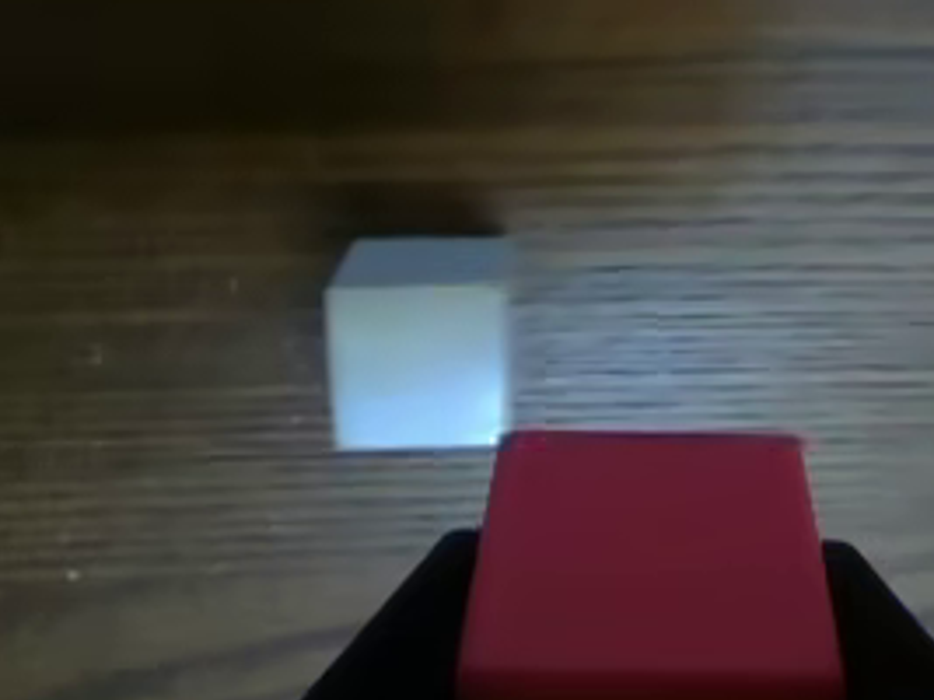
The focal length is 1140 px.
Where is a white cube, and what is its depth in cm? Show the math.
Pixel: (418, 344)
Endpoints: (327, 343), (508, 343)
Apparent size = 508 - 327 = 181 px
Real size ≈ 2.6 cm
Depth = focal length · real size / apparent size = 1140 · 2.6 / 181 = 16.4 cm
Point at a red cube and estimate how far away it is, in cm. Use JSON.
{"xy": [652, 607], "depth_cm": 7.8}
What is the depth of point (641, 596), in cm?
7.9
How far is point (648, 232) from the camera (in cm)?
19.3
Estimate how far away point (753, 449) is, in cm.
9.4
